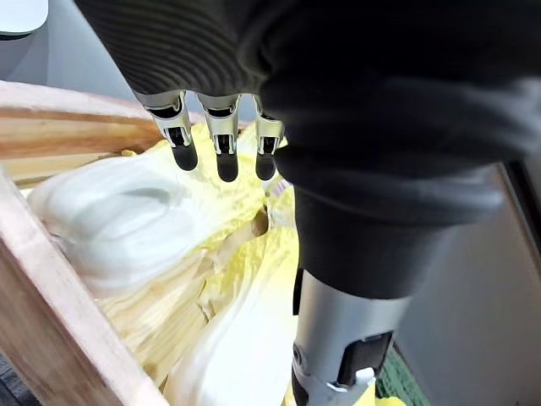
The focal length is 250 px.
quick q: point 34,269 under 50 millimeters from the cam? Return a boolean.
false
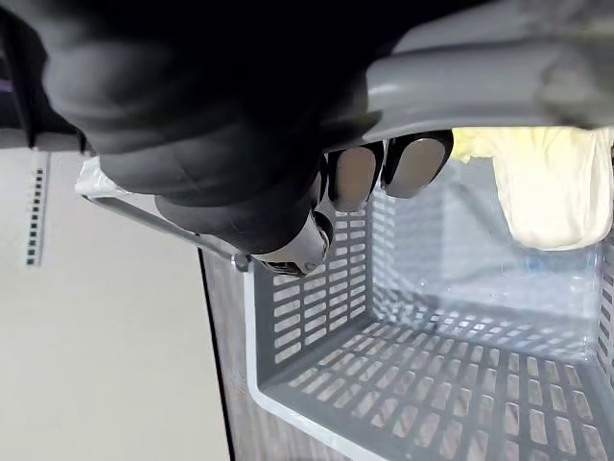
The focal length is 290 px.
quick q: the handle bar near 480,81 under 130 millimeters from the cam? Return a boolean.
true
